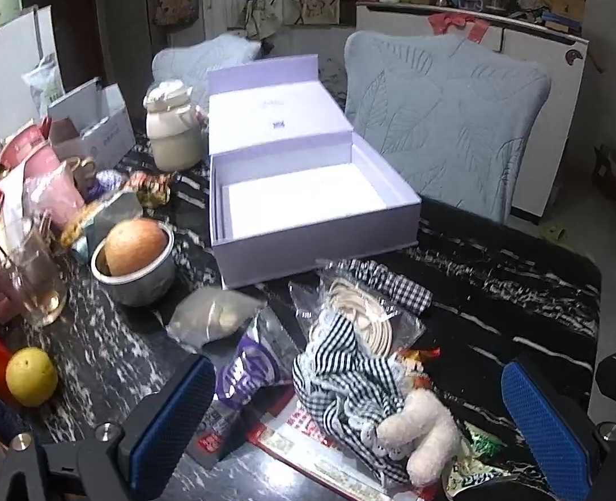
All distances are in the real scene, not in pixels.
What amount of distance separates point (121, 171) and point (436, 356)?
2.183ft

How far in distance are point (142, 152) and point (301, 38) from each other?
1.967 m

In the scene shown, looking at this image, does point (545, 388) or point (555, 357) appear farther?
point (555, 357)

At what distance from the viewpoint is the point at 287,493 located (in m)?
0.198

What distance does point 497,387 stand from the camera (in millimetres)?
240

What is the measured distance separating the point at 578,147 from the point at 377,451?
2639 mm

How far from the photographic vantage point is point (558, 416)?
64 mm

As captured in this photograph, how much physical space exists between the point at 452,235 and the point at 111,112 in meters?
0.761

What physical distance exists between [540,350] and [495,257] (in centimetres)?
13.4

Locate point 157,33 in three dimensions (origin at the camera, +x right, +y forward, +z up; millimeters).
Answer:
(-1387, 2413, 1868)

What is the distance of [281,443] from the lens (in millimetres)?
222

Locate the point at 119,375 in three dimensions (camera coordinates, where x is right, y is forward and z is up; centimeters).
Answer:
(-18.2, 27.9, -11.5)

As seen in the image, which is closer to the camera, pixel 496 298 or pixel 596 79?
pixel 496 298

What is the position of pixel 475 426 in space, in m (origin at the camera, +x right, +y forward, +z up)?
(0.123, 0.218, -0.135)

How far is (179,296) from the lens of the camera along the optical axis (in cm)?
35.4

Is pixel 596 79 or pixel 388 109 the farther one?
pixel 596 79

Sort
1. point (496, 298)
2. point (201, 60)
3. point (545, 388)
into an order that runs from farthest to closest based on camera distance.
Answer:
point (201, 60) → point (496, 298) → point (545, 388)

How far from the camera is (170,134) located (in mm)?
525

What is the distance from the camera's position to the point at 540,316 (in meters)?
0.288

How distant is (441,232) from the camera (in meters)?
0.402

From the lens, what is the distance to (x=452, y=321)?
29.9 centimetres

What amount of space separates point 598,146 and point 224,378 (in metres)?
2.696

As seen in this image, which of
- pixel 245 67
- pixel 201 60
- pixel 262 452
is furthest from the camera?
pixel 201 60
